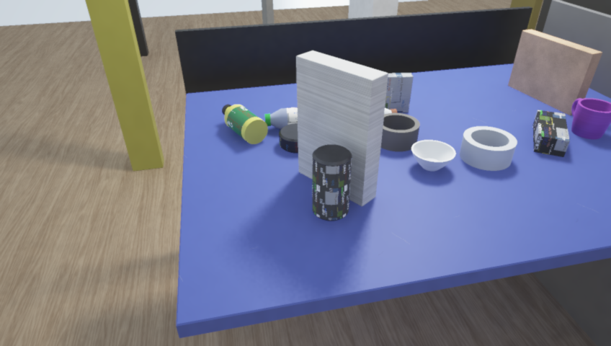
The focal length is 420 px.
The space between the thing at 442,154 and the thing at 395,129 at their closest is 3.0 cm.
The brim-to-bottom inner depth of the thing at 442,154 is 3.2 cm.
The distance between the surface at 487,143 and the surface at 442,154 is 12.7 cm.
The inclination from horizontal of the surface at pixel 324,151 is 0°.
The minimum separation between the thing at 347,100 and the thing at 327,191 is 1.5 cm.
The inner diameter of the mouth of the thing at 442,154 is 8.2 cm.
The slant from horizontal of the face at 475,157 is 90°.
